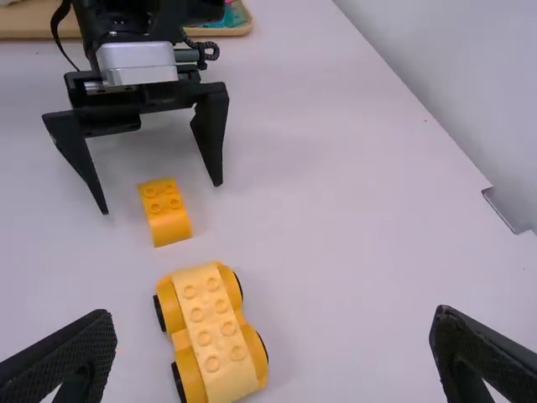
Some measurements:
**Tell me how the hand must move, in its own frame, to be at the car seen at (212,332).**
Left 3.7 cm, down 9.1 cm, forward 8.2 cm.

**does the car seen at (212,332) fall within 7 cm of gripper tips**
Nope.

